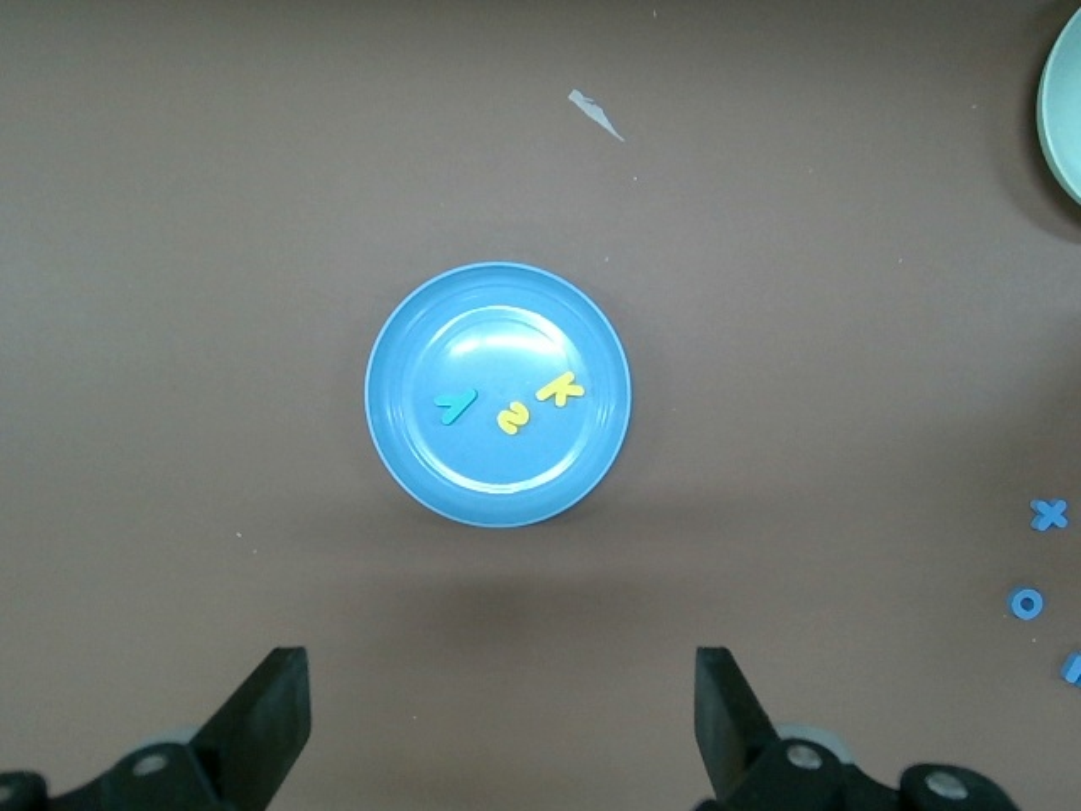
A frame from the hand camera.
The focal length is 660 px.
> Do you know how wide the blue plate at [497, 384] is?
approx. 7.7 inches
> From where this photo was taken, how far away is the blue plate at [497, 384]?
approx. 19.8 inches
